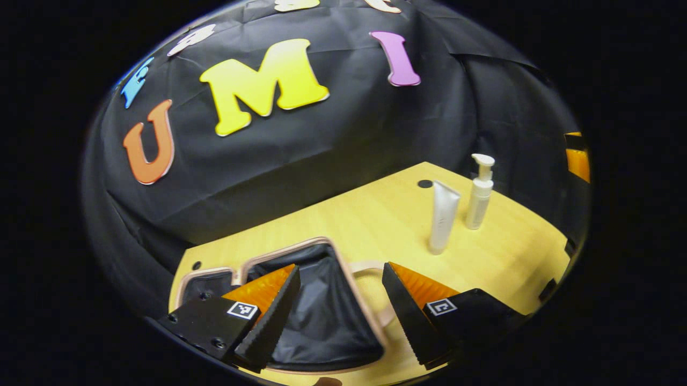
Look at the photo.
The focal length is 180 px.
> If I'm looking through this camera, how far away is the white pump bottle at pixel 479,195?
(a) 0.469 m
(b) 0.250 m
(b) 0.250 m
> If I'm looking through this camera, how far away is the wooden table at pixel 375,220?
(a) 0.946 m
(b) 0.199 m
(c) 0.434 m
(c) 0.434 m
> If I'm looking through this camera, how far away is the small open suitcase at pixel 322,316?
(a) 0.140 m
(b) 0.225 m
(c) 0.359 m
(b) 0.225 m
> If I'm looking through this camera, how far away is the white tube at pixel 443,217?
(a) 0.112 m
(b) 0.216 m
(b) 0.216 m
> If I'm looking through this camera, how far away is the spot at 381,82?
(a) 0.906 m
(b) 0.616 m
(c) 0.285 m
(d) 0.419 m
(d) 0.419 m
